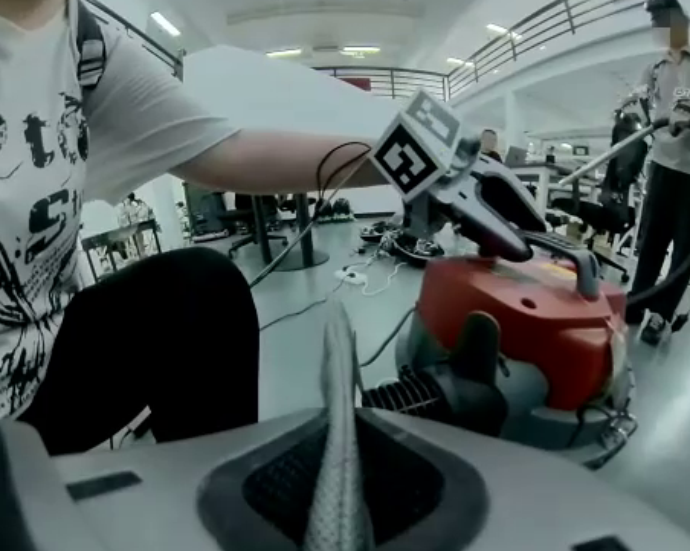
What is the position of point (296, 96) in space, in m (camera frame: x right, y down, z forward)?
(-0.763, -2.864, 3.164)

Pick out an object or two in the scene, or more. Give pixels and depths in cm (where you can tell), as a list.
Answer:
- dust bag (336, 412)
- red vacuum cleaner (538, 312): 13.4 cm
- ribbed hose (409, 393)
- person (675, 138)

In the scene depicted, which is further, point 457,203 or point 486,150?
point 486,150

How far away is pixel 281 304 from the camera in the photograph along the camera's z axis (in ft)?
3.929

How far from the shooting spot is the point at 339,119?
3682 millimetres

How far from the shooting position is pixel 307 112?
332.4 cm

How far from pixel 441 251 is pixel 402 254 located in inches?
12.29

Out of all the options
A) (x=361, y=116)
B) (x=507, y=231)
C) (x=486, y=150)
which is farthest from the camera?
(x=361, y=116)

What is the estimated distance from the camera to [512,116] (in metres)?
3.286

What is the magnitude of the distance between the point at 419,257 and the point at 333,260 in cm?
70.0

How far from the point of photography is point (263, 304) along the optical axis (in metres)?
1.215

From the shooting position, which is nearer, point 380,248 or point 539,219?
point 539,219

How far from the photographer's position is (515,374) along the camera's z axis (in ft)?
0.432

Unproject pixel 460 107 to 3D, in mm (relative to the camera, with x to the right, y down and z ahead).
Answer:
(2848, -4258, 4748)

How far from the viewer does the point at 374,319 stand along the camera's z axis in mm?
993

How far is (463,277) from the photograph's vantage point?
189mm

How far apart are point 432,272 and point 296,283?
1.296 m

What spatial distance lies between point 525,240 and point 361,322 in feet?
2.721
